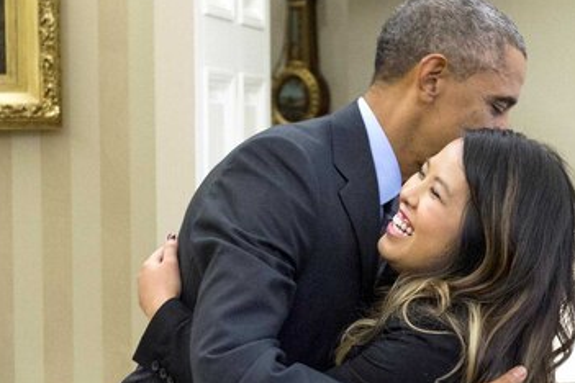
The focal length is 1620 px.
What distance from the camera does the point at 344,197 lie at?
206 centimetres

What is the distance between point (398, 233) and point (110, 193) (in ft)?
7.79

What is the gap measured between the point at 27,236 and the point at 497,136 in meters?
2.49

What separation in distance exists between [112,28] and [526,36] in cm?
197

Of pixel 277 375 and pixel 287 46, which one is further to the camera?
pixel 287 46

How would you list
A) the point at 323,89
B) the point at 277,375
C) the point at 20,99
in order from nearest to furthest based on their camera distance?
the point at 277,375 < the point at 20,99 < the point at 323,89

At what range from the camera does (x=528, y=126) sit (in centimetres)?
575

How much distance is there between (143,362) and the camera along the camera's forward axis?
2.11m

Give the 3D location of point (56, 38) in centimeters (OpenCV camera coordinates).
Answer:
(-59, -39, 416)

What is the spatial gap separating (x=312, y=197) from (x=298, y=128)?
0.41 ft

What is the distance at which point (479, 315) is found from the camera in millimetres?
1831

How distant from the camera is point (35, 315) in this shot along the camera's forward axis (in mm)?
4221

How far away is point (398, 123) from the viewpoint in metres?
2.18

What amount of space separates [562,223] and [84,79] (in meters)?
2.51

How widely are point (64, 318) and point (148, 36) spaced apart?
30.1 inches

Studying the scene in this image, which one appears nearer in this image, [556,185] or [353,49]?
[556,185]

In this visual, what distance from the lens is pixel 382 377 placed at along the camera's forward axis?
186 cm

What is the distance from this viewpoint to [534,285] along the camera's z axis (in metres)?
1.85

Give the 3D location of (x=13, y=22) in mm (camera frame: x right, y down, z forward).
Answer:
(-698, -432, 4171)

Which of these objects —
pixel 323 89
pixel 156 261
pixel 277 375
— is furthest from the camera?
pixel 323 89

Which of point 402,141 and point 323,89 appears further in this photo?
point 323,89

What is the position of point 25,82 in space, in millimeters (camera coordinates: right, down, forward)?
(-670, -278, 4171)

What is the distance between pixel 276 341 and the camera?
186 centimetres
